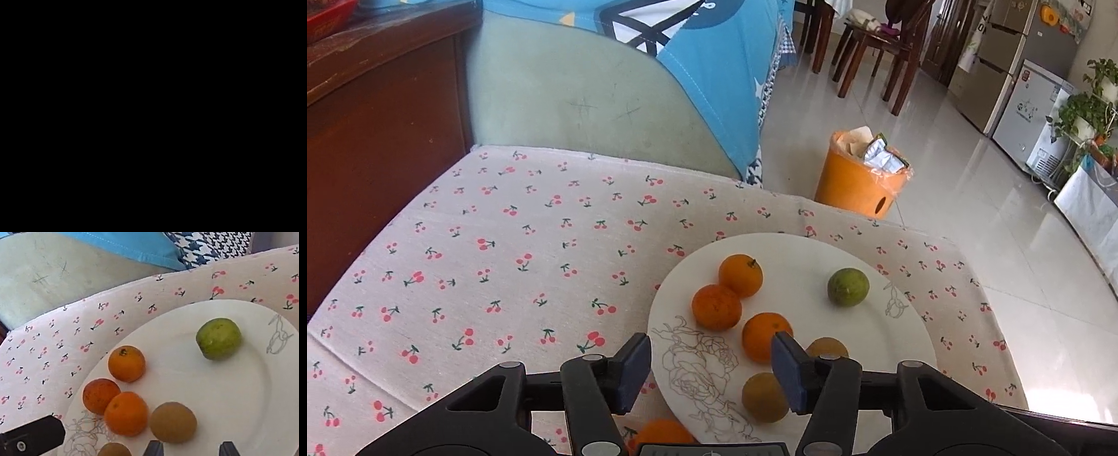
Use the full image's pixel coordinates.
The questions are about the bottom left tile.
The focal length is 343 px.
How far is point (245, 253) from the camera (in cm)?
62.6
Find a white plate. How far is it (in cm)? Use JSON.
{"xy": [238, 409], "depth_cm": 22.1}
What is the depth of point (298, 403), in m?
0.19
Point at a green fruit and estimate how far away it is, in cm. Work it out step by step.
Position in the image: (218, 339)
Edges: (200, 348), (239, 329)
Size in the image = √((239 - 200)² + (348 - 329)²) = 43 px
True size ≈ 3.2 cm
Distance = focal length · true size / size in the image = 343 · 3.2 / 43 = 25.5 cm
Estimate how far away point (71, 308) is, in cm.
43.7
